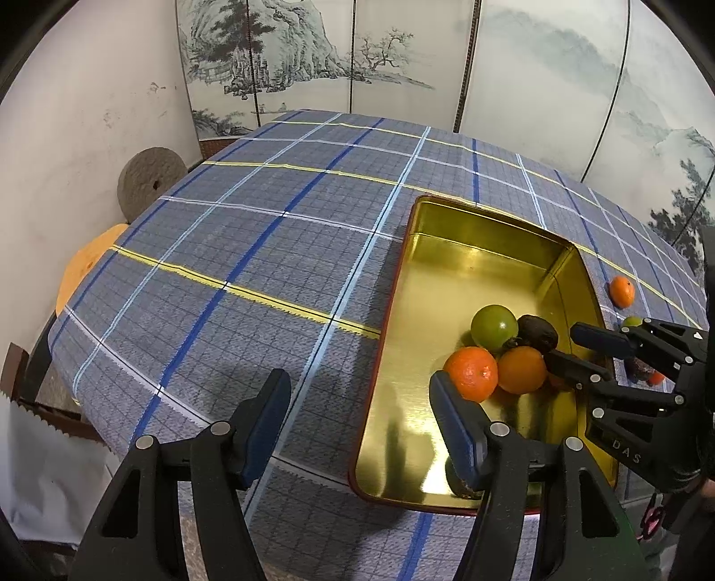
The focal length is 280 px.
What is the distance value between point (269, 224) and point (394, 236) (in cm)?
13.1

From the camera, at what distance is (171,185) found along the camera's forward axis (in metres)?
1.17

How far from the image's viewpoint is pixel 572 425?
0.496 feet

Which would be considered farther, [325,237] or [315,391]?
[325,237]

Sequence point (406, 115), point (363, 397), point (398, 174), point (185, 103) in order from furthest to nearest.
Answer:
point (185, 103)
point (406, 115)
point (398, 174)
point (363, 397)

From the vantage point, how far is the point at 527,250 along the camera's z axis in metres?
0.24

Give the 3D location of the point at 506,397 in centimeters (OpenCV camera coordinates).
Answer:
(10.8, 6.9, 17.0)

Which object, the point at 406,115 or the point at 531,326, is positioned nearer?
the point at 531,326

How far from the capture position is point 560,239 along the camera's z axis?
0.698ft

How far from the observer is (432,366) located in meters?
0.18

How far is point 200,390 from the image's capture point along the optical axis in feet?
0.54

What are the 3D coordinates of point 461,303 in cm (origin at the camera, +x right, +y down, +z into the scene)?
(8.7, 0.1, 21.9)

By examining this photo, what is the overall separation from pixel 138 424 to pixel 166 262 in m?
0.17

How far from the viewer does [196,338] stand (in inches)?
7.54

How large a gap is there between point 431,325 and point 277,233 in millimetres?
174

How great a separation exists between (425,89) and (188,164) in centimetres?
143.1

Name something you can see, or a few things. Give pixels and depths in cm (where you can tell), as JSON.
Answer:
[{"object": "round stone disc", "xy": [150, 179], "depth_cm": 102.9}, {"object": "orange stool", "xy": [83, 268]}, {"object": "painted folding screen", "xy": [536, 89]}]

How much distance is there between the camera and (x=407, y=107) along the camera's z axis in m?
0.79
